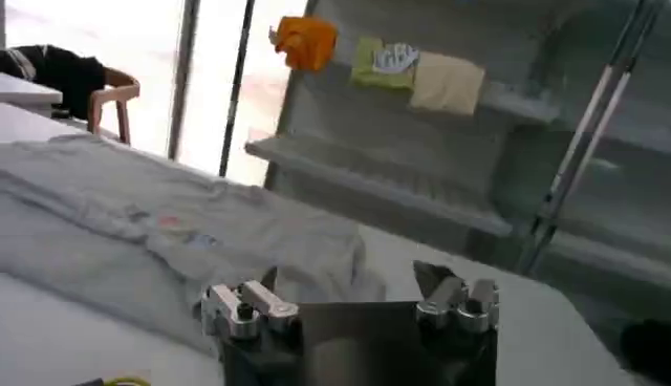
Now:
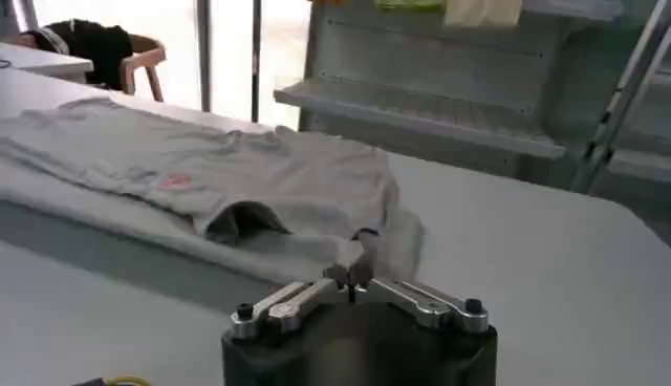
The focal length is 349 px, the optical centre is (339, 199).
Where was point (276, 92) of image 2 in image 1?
[247, 144]
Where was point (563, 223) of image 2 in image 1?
[508, 305]
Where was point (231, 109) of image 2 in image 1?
[197, 157]
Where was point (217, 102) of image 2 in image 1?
[184, 148]
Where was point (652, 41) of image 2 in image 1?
[580, 144]
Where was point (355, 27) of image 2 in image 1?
[330, 94]
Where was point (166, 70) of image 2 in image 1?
[136, 107]
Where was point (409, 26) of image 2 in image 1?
[379, 100]
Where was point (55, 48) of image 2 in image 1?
[20, 70]
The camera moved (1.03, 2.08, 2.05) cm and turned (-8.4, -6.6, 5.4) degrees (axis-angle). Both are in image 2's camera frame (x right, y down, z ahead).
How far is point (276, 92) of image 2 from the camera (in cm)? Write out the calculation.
In image 1: (247, 144)
Lens distortion: small
With the camera's turn undone = (247, 144) rotated by (8.4, 6.6, -5.4) degrees = (279, 99)
Shift in y = 99 − 92 = 7 px, too small to triangulate
Depth ≈ 115.3 cm
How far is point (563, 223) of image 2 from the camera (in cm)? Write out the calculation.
In image 1: (508, 305)
Lens distortion: small
With the camera's turn undone = (508, 305) rotated by (8.4, 6.6, -5.4) degrees = (562, 238)
Shift in y = 238 − 223 = 15 px
Pixels from centre = 238 − 199 = 39 px
Depth = (focal length × move down − pixels from centre × move ahead) / shift = (349 × 2.08 − 39 × 2.05) / 15 = (725.92 − 79.95) / 15 = 645.97 / 15 = 43.1 cm
